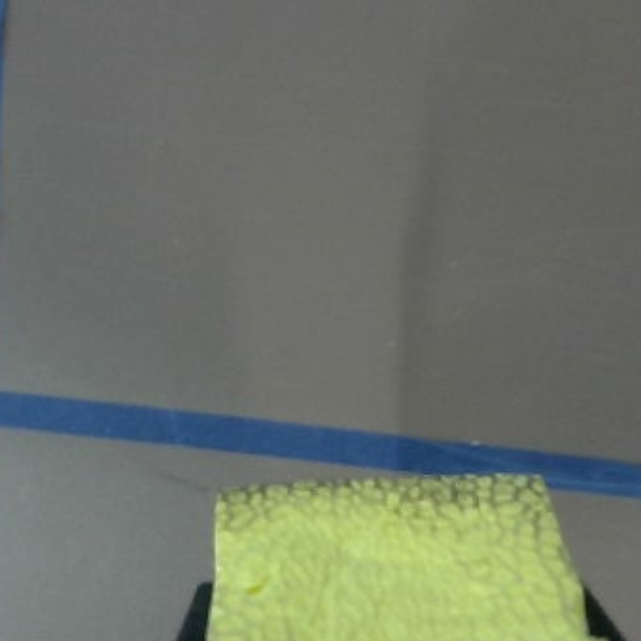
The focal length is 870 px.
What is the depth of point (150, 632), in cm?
24.5
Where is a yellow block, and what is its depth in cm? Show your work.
Position in the image: (399, 613)
Edge pixels: (210, 614), (583, 614)
Apparent size = 583 - 210 = 373 px
True size ~ 5.6 cm
Distance from the camera = focal length * true size / apparent size = 870 * 5.6 / 373 = 13.1 cm
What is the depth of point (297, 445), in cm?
23.2
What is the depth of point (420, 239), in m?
0.220
